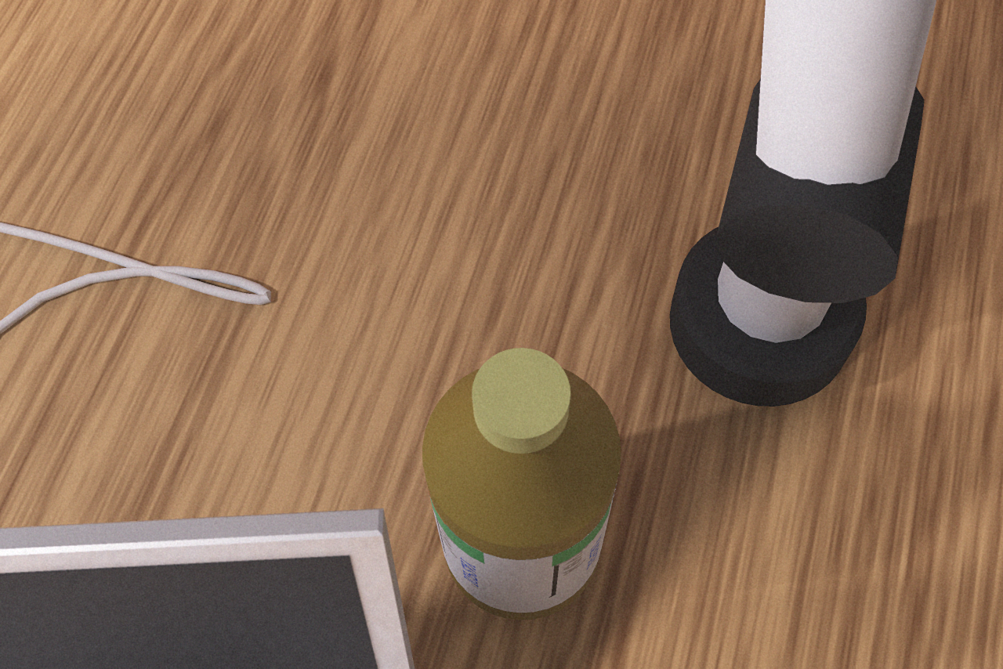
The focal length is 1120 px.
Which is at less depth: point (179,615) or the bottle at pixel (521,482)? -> point (179,615)
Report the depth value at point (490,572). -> 40.9 centimeters
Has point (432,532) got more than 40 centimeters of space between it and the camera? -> yes
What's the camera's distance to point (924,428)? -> 51.0 centimeters
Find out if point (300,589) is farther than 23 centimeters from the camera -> yes
